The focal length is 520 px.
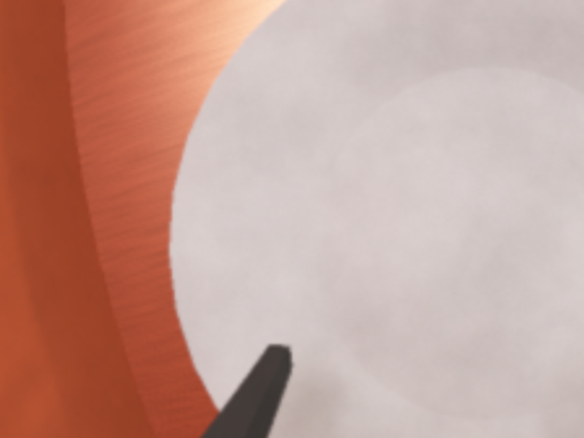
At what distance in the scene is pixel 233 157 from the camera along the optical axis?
200 mm

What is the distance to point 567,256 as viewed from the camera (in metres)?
0.19

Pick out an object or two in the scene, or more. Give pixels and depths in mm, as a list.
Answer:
- plate (473, 233): 194 mm

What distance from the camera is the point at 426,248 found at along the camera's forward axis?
197 millimetres

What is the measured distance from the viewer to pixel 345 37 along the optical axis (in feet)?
0.64

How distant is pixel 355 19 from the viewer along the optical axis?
19.2 centimetres

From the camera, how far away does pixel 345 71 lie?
0.20m
